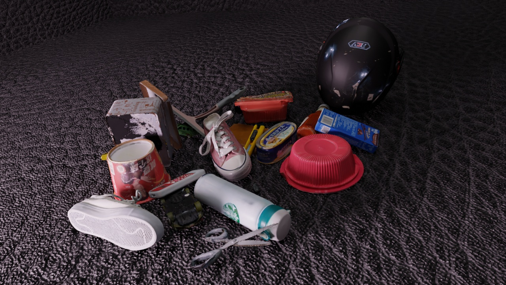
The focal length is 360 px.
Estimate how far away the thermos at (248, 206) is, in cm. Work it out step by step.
Opposite edges: (196, 182), (288, 232)
Real size across the line of sight ≈ 20.9 cm
Apparent size = √((288 − 196)² + (232 − 182)²) = 105 px
Distance = focal length × real size / apparent size = 360 × 20.9 / 105 = 71.7 cm
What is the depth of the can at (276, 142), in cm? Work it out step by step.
Opposite edges: (257, 158), (296, 128)
Real size across the line of sight ≈ 12.9 cm
Apparent size = √((296 − 257)² + (158 − 128)²) = 49 px
Distance = focal length × real size / apparent size = 360 × 12.9 / 49 = 94.8 cm
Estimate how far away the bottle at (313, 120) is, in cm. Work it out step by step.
Opposite edges: (324, 103), (299, 138)
Real size across the line of sight ≈ 12.0 cm
Apparent size = √((324 − 299)² + (138 − 103)²) = 43 px
Distance = focal length × real size / apparent size = 360 × 12.0 / 43 = 100.5 cm
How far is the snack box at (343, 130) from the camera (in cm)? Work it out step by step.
Opposite edges: (318, 118), (378, 142)
Real size across the line of sight ≈ 16.4 cm
Apparent size = √((378 − 318)² + (142 − 118)²) = 65 px
Distance = focal length × real size / apparent size = 360 × 16.4 / 65 = 90.8 cm
